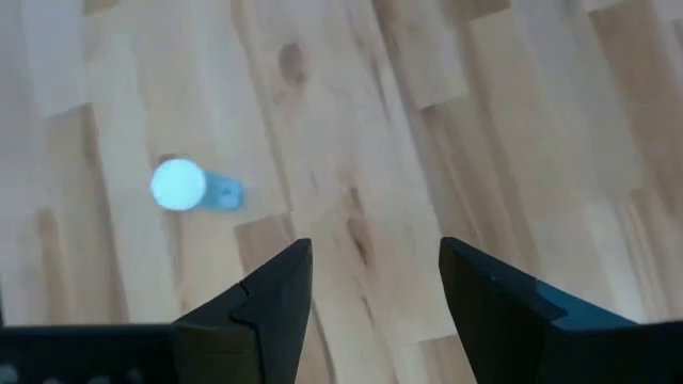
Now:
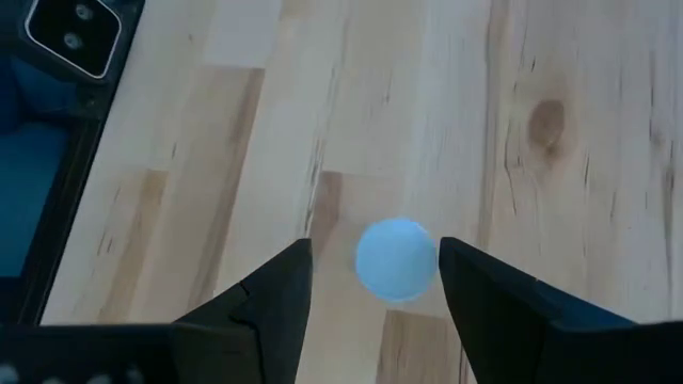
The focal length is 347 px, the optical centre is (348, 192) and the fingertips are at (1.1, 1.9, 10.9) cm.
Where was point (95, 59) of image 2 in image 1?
out of view
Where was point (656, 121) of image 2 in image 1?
[356, 30]
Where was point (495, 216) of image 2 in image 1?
[280, 140]
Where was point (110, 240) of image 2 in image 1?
[30, 272]
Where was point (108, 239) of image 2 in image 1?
[28, 272]
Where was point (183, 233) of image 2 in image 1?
[81, 242]
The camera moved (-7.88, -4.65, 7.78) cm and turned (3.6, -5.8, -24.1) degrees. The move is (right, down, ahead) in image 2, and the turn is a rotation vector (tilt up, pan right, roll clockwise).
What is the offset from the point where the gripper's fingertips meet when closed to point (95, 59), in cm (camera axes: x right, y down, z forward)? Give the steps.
Match in image 1: out of view, so can't triangulate
Depth by eye ≈ 19.4 cm
Right of the camera ≈ -14.3 cm
Down from the camera ≈ -7.5 cm
From the fingertips = (right, down, depth) - fingertips = (-14.3, -7.5, 19.4) - (1.1, 1.9, 10.9) = (-15.4, -9.4, 8.5) cm
Would the fingertips close on that exact spot? no
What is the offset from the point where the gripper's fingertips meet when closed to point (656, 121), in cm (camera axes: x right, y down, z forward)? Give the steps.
Match in image 1: (356, 30)
Lens distortion: small
With the camera's turn undone = (356, 30) rotated by (-3.6, 5.8, 24.1) degrees = (450, 77)
Disparity in x = 450 - 656 = -206 px
Pixels from centre = 450 - 348 = 102 px
Depth = (focal length · move right - pixels from centre · move ahead) / disparity = (347 · (-7.88) - 102 · 7.78) / (-206) = (-2734.36 - 793.56) / (-206) = -3527.92 / (-206) = 17.1 cm
Right of the camera ≈ 15.4 cm
Down from the camera ≈ -3.6 cm
From the fingertips = (right, down, depth) - fingertips = (15.4, -3.6, 17.1) - (1.1, 1.9, 10.9) = (14.3, -5.5, 6.2) cm
Would the fingertips close on that exact spot? no
